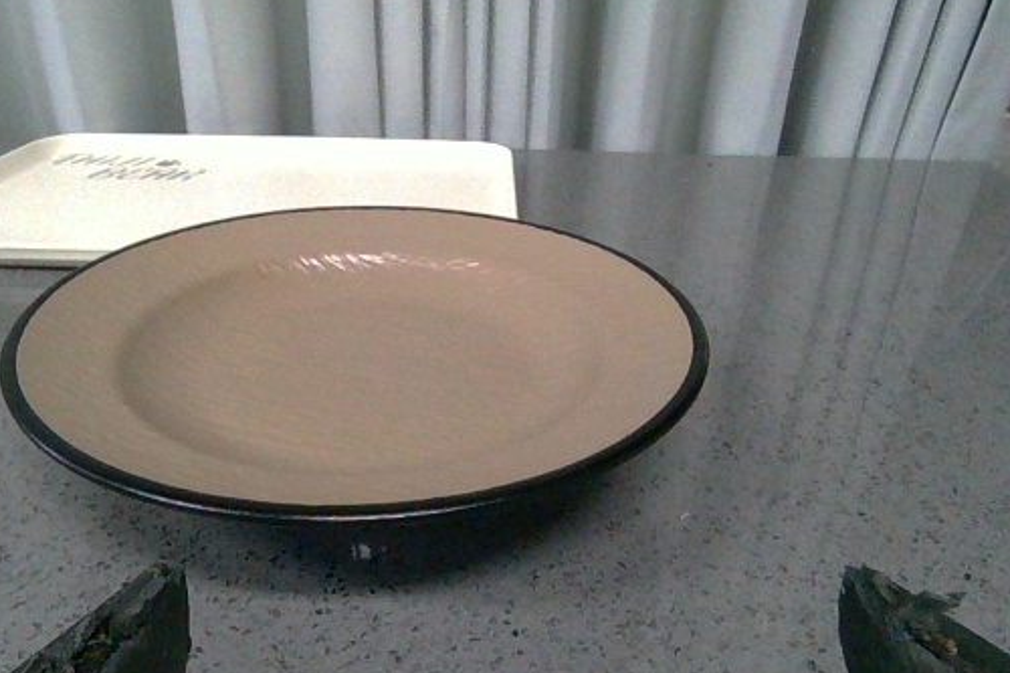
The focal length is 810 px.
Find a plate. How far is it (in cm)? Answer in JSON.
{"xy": [316, 364], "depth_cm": 30.6}
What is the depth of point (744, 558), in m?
0.24
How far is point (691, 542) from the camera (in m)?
0.25
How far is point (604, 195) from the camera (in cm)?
58.5
